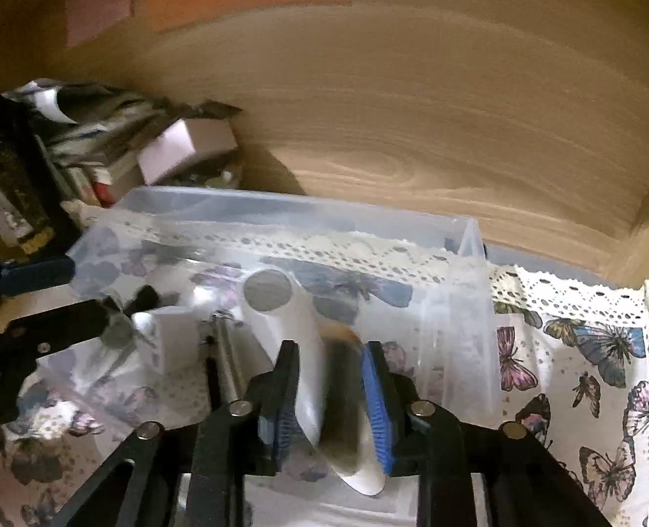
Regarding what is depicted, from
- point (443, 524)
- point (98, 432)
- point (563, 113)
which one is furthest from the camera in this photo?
point (563, 113)

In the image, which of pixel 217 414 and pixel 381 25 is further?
pixel 381 25

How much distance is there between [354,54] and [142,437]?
0.880 feet

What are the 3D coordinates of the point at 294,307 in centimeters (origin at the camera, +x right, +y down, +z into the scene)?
(-1.7, 2.4, 16.7)

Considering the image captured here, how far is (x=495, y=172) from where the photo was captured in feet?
0.762

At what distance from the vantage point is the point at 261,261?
245 millimetres

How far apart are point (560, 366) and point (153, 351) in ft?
0.886

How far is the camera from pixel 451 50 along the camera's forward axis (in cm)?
17.7

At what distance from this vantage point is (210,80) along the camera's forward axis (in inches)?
9.73

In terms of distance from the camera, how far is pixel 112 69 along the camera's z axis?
247 mm

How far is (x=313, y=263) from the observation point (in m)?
0.241

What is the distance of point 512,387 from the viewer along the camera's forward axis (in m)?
0.157

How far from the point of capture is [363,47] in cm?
19.7

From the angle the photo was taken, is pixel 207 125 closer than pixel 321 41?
No

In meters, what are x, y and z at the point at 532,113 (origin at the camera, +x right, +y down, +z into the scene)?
(0.169, -0.125, 0.184)

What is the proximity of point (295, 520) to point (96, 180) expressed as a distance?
0.320 meters

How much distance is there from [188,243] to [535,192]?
1.054ft

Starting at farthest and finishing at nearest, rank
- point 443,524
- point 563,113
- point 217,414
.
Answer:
1. point 563,113
2. point 217,414
3. point 443,524

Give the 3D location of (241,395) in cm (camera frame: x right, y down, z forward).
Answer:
(-4.7, 7.3, 15.4)

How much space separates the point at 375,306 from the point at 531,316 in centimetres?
12.6

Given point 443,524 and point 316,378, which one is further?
point 316,378

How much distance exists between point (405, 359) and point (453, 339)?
3.6 cm

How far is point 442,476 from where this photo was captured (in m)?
0.050
